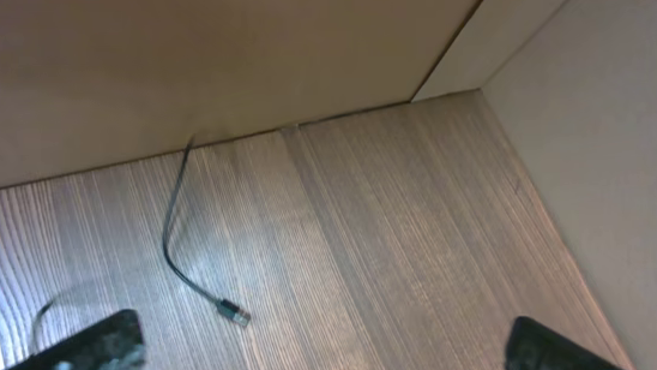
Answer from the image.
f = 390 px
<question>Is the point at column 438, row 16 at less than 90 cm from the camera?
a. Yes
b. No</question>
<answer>a</answer>
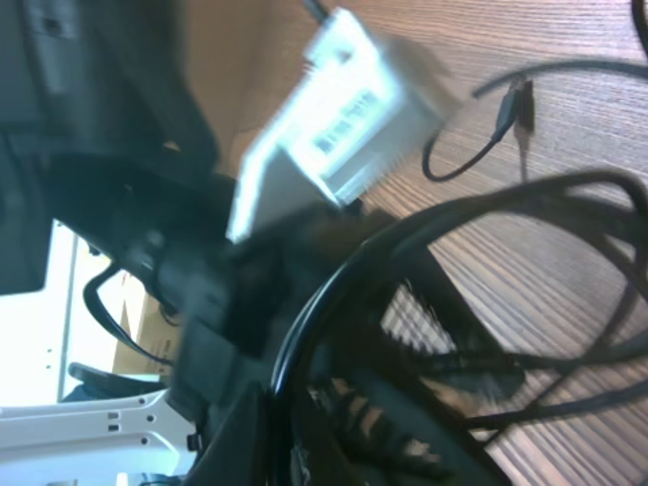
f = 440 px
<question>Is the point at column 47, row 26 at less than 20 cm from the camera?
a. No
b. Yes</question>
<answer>b</answer>
